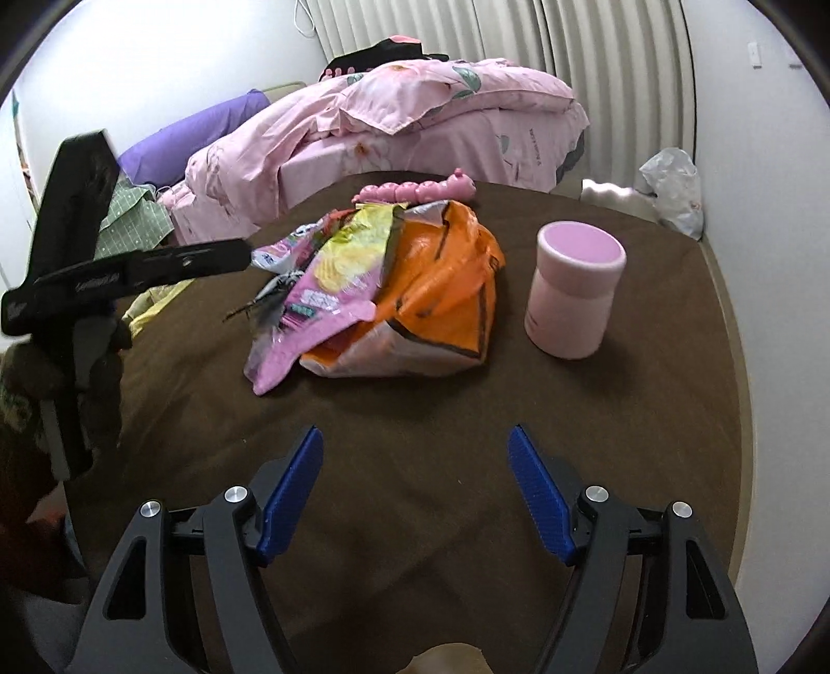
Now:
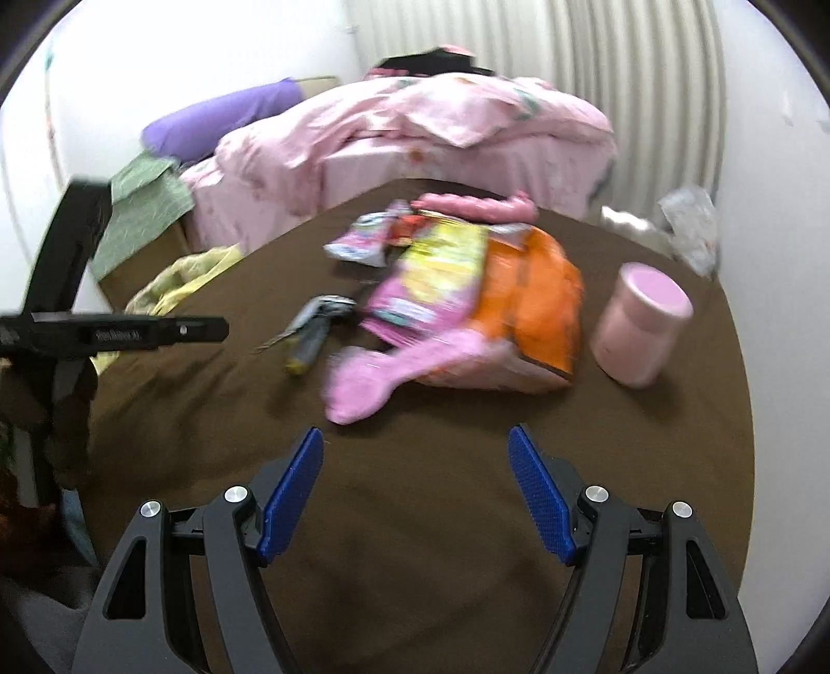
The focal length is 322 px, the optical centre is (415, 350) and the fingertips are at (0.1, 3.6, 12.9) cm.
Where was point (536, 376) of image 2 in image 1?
[435, 357]
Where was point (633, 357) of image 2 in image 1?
[563, 326]
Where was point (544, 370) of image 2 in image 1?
[443, 350]
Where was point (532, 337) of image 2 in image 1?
[428, 315]
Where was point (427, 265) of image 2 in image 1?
[342, 253]
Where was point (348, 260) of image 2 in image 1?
[263, 269]
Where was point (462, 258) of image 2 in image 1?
[373, 240]
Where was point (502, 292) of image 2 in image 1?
[414, 271]
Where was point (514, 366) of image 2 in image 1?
[408, 349]
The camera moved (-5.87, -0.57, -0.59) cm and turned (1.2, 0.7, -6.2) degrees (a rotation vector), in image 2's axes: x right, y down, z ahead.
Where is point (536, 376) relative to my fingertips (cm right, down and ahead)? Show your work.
Same point in image 1: (435, 357)
Lens distortion: small
Without the rotation = (435, 357) rotated by (-1.2, -0.7, 6.2) degrees = (430, 366)
Disparity in x = 430 - 536 = -106 px
Pixels from centre = 430 - 415 = 15 px
Depth = (focal length * move right - pixels from centre * move ahead) / disparity = (322 * (-5.87) - 15 * (-0.59)) / (-106) = (-1890.14 - (-8.85)) / (-106) = -1881.29 / (-106) = 17.7 cm
Right of the camera ≈ 7.0 cm
Down from the camera ≈ 1.5 cm
Offset = (right, down, depth) - fingertips = (7.0, 1.5, 17.7) - (0.1, 3.6, 12.9) = (6.9, -2.1, 4.8) cm
Between the fingers? no
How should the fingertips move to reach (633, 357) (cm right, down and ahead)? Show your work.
Same point in image 1: (563, 326)
Lens distortion: too large to triangulate
Depth by eye ≈ 17.1 cm
Right of the camera ≈ 13.9 cm
Down from the camera ≈ 0.5 cm
Offset = (right, down, depth) - fingertips = (13.9, 0.5, 17.1) - (0.1, 3.6, 12.9) = (13.8, -3.1, 4.2) cm
Between the fingers? no
